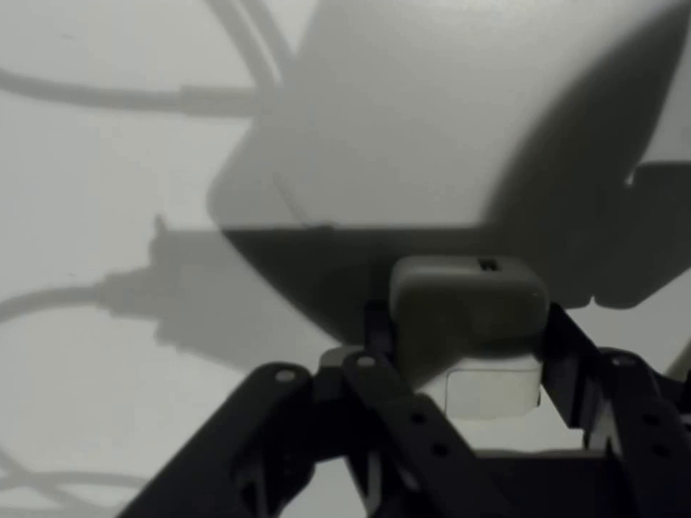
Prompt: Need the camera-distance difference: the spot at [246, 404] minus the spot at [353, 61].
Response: -5.1 cm

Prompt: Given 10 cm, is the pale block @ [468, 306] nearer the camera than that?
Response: No

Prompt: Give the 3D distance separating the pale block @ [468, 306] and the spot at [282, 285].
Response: 6.6 cm

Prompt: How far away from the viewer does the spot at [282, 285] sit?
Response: 18.1 cm

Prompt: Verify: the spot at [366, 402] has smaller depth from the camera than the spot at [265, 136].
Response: Yes

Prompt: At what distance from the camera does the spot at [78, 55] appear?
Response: 16.7 cm

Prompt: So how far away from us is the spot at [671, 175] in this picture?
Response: 15.6 cm

